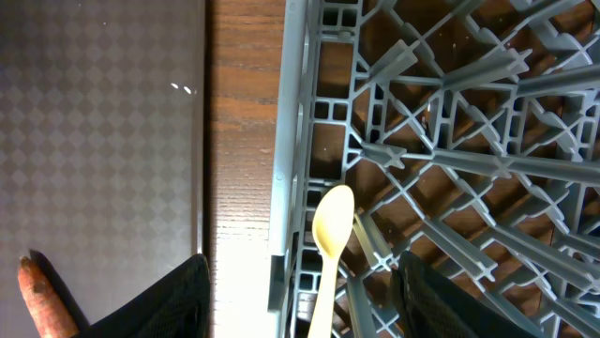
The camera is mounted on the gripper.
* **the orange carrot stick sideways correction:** 21.2 cm to the left
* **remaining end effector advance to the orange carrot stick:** 10.5 cm
